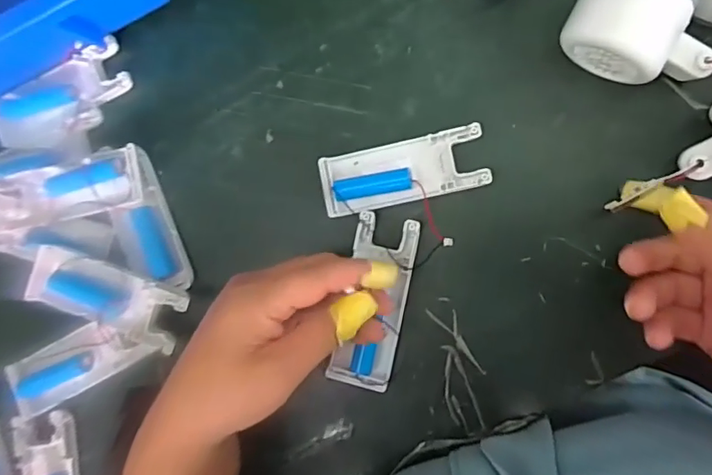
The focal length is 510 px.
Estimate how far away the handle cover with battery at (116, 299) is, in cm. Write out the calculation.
Opposite edges: (35, 253), (185, 311)
True size ≈ 10.5 cm
Size in the image = √((185 − 35)² + (311 − 253)²) = 161 px
Depth = focal length × true size ÷ size in the image = 510 × 10.5 ÷ 161 = 33.3 cm
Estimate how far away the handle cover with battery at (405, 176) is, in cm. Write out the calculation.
Opposite edges: (325, 207), (490, 169)
True size ≈ 10.8 cm
Size in the image = √((490 − 325)² + (207 − 169)²) = 169 px
Depth = focal length × true size ÷ size in the image = 510 × 10.8 ÷ 169 = 32.6 cm
